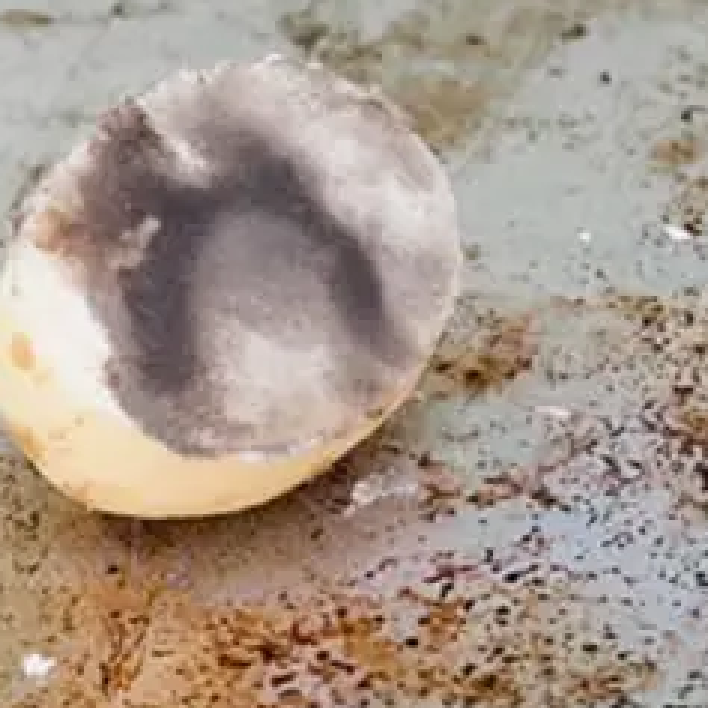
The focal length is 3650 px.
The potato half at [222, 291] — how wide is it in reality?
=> Around 60 mm, I'd say.
